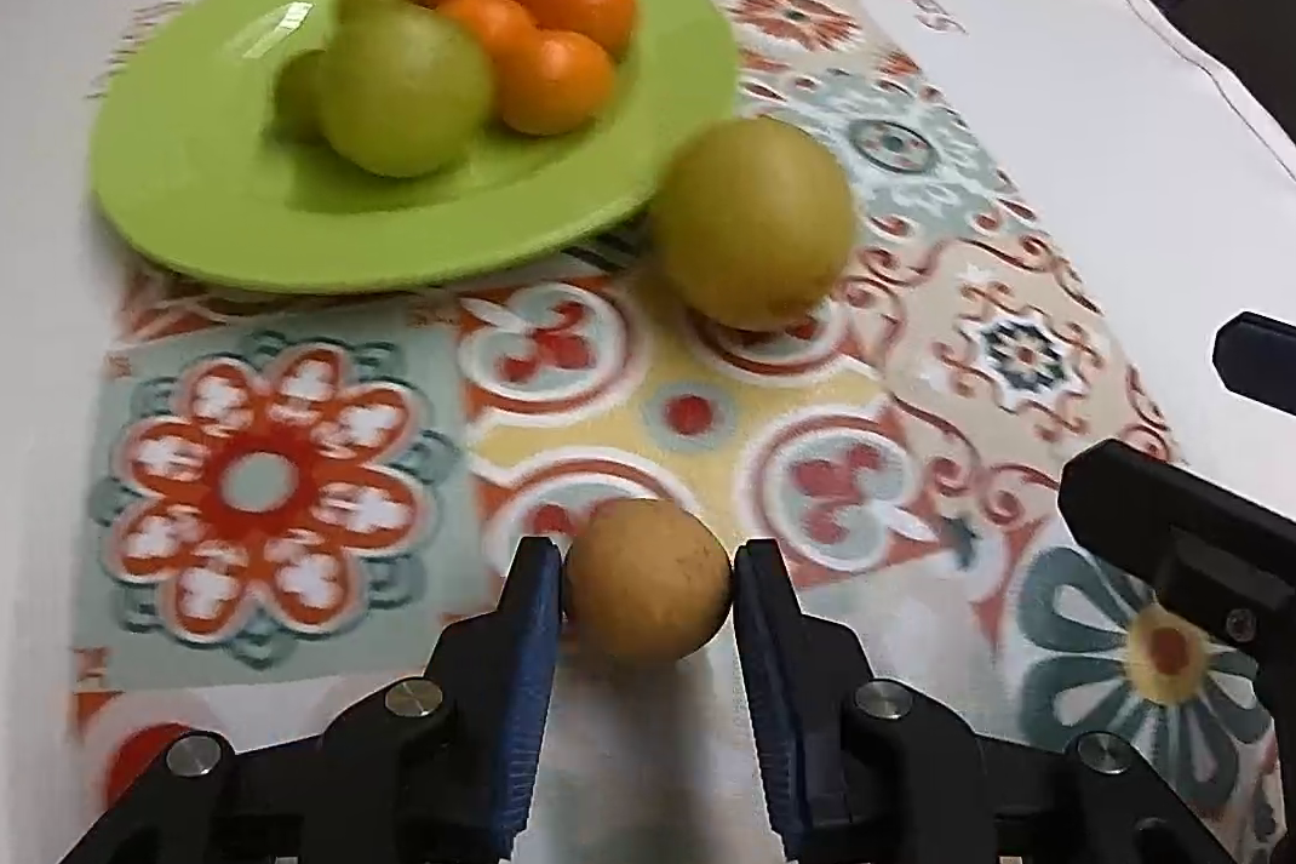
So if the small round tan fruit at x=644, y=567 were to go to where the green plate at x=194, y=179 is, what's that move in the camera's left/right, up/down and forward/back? 13.2 cm to the left / 8.7 cm up / 7.2 cm forward
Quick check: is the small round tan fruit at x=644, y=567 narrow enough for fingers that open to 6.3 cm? yes
